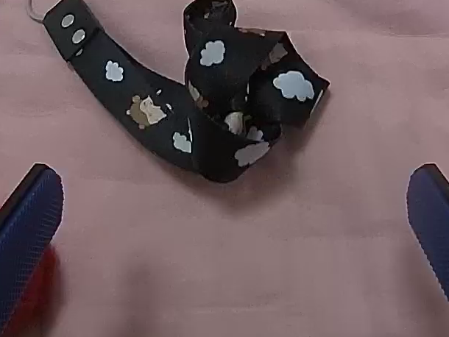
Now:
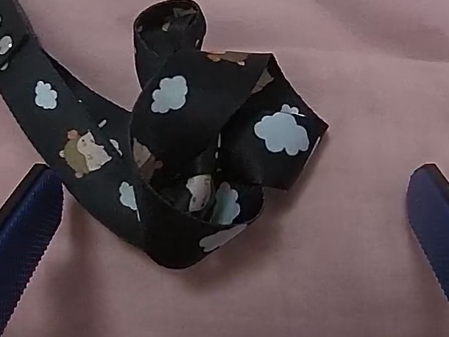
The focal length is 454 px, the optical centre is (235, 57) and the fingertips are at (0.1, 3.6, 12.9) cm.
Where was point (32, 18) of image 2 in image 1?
[99, 17]
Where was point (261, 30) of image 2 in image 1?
[277, 17]
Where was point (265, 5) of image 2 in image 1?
[280, 0]
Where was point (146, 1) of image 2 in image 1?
out of view
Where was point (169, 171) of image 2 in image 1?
[212, 110]
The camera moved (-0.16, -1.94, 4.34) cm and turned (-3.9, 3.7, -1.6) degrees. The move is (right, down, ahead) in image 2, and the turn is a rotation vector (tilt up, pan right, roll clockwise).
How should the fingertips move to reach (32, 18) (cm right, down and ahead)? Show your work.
In image 1: (99, 17)
Lens distortion: significant, but it mostly cancels in the depth
Without the rotation = (99, 17) rotated by (3.9, -3.7, 1.6) degrees = (67, -20)
Disparity in y = -20 - 18 = -38 px
Pixels from centre = -20 - 57 = -77 px
Depth = (focal length * move down - pixels from centre * move ahead) / disparity = (454 * (-1.94) - (-77) * 4.34) / (-38) = (-880.76 - (-334.18)) / (-38) = -546.58 / (-38) = 14.4 cm
Right of the camera: about -7.0 cm
Down from the camera: about -1.3 cm
From the fingertips = (right, down, depth) - fingertips = (-7.0, -1.3, 14.4) - (0.1, 3.6, 12.9) = (-7.1, -4.9, 1.5) cm
If I closed now, would that point be between the fingertips? no
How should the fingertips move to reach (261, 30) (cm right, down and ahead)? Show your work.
In image 1: (277, 17)
Lens distortion: small
Without the rotation = (277, 17) rotated by (3.9, -3.7, 1.6) degrees = (249, -13)
Disparity in y = -13 - 30 = -43 px
Pixels from centre = -13 - 57 = -70 px
Depth = (focal length * move down - pixels from centre * move ahead) / disparity = (454 * (-1.94) - (-70) * 4.34) / (-43) = (-880.76 - (-303.8)) / (-43) = -576.96 / (-43) = 13.4 cm
Right of the camera = (x - centre x) * depth / focal length = (261 - 235) * 13.4 / 454 = 0.8 cm
Down from the camera = (y - centre y) * depth / focal length = (30 - 57) * 13.4 / 454 = -0.8 cm
From the fingertips = (right, down, depth) - fingertips = (0.8, -0.8, 13.4) - (0.1, 3.6, 12.9) = (0.7, -4.4, 0.5) cm
If I closed now, would that point be between the fingertips? no
